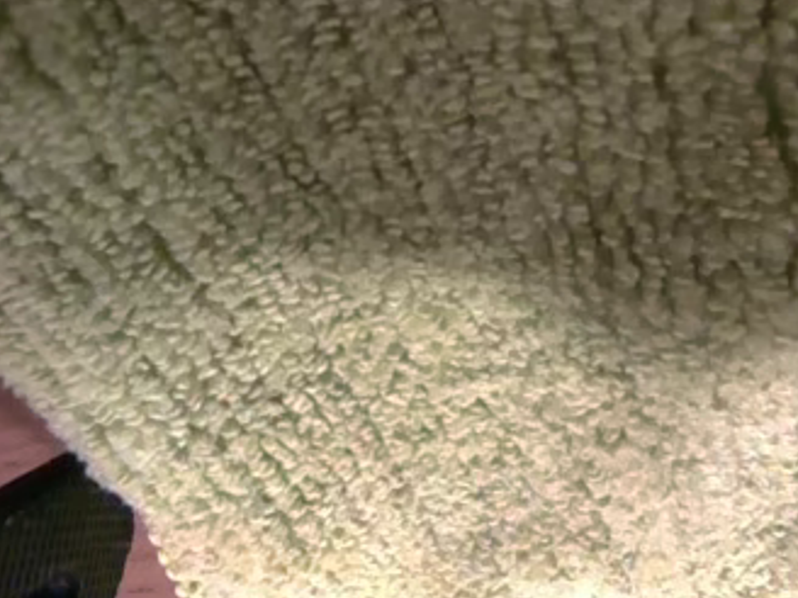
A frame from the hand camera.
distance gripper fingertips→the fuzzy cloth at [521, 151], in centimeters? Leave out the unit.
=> 4.7
